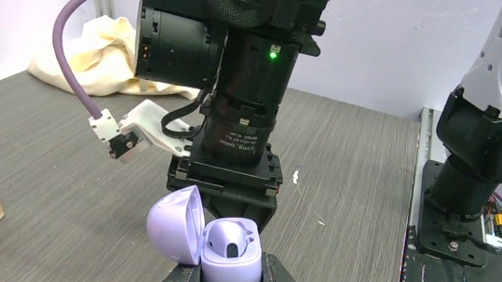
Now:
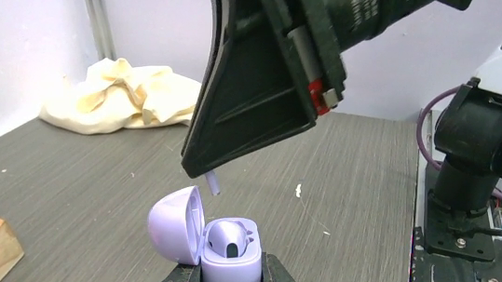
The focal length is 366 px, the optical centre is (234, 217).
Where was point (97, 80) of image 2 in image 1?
[94, 38]
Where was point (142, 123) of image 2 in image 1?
[138, 89]
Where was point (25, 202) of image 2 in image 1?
[8, 160]
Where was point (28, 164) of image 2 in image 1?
[13, 119]
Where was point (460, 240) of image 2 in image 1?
[453, 243]
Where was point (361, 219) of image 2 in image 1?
[357, 212]
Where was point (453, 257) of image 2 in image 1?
[444, 259]
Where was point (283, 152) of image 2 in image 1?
[283, 135]
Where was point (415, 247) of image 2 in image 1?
[408, 245]
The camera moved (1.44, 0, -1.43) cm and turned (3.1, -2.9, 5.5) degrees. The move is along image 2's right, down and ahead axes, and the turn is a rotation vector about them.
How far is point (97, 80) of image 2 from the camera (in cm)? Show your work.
Match in image 1: (94, 38)
Lens distortion: small
Without the rotation = (94, 38) rotated by (-3.1, 2.9, -5.5) degrees = (103, 78)
Disparity in x = 103 - 97 = 6 px, too small to triangulate
Depth ≈ 66.6 cm
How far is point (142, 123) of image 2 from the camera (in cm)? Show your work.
Match in image 1: (138, 89)
Lens distortion: small
Without the rotation = (138, 89) rotated by (-3.1, 2.9, -5.5) degrees = (148, 121)
Disparity in x = 148 - 142 = 6 px, too small to triangulate
Depth ≈ 66.1 cm
